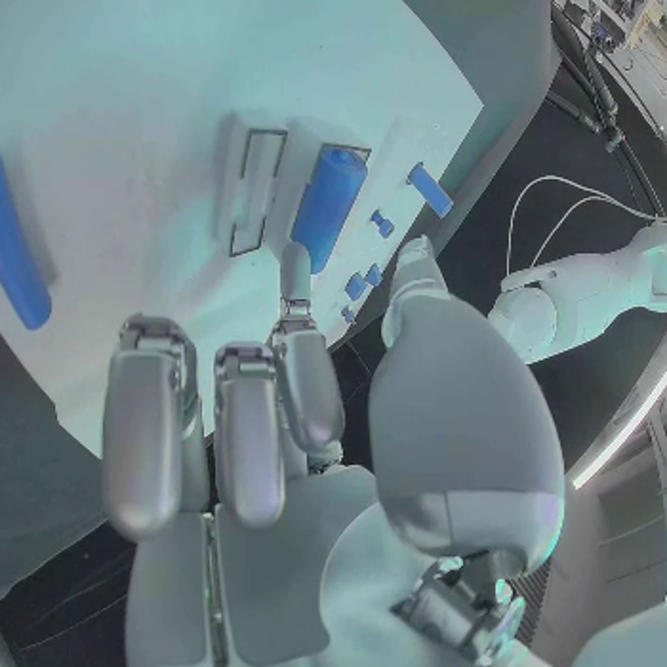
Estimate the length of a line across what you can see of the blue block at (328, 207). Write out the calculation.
Actual span ≈ 2.4 cm
Opposite edges: (304, 198), (348, 215)
Apparent span = sqrt((348 - 304)^2 + (215 - 198)^2) = 47 px
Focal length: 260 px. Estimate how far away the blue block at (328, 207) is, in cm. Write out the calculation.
Distance = focal length * actual span / apparent span = 260 * 2.4 / 47 = 13.3 cm
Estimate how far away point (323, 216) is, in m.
0.127
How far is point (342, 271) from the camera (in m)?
0.261
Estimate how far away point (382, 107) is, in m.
0.138
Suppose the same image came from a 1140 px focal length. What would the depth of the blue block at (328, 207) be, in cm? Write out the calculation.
Distance = focal length * actual span / apparent span = 1140 * 2.4 / 47 = 58.2 cm
